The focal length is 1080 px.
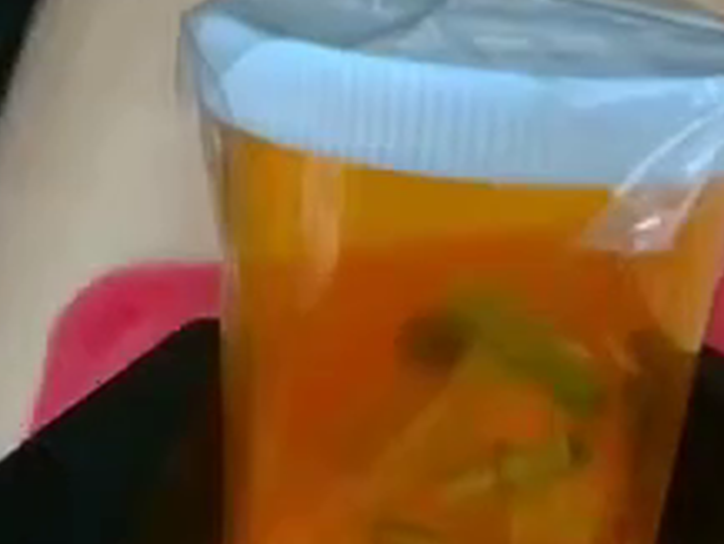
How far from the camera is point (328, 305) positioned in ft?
0.277

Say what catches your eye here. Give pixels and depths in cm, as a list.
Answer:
- white cap (482, 108): 7.8 cm

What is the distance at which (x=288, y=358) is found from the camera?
87mm

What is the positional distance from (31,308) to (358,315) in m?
0.297

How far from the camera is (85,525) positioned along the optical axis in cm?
6.7

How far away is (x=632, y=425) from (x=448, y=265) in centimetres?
2.0

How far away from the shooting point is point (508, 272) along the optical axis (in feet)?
0.268

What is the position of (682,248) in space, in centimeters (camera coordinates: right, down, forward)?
(2.4, -0.2, 8.2)

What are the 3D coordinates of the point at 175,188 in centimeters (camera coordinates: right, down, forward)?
(-6.4, -2.9, 37.1)

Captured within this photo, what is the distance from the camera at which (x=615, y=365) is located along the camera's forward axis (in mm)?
85

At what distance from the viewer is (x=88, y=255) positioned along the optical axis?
0.366m

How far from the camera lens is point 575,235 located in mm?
80

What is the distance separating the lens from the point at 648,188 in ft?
0.261

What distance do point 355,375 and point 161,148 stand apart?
0.309 meters
